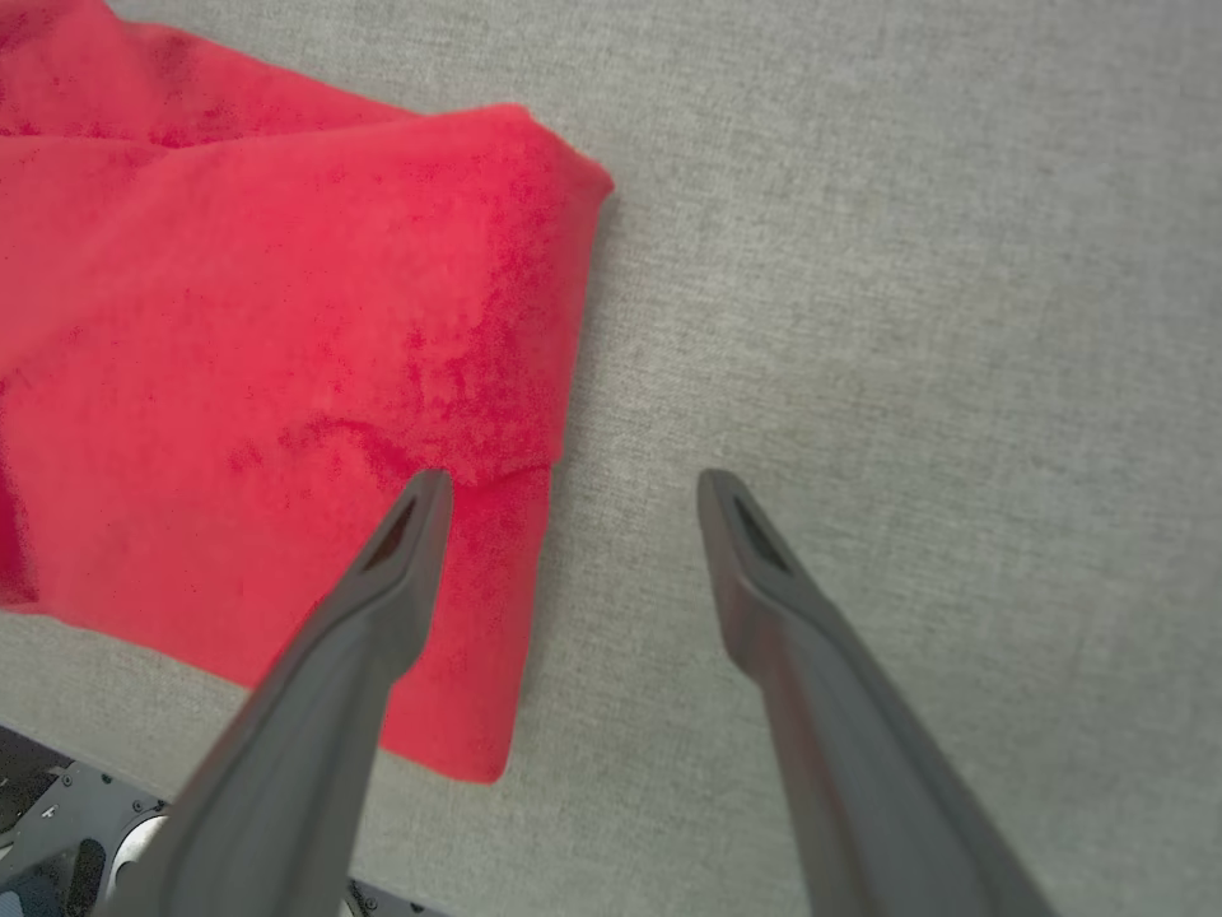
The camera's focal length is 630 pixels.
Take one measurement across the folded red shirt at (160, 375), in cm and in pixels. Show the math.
Real size ≈ 15.3 cm
Edges: (96, 629), (242, 55)
Size in the image = √((242 - 96)² + (629 - 55)²) = 592 px
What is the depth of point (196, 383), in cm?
13.5
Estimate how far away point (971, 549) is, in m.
0.15
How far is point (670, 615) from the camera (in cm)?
15.7
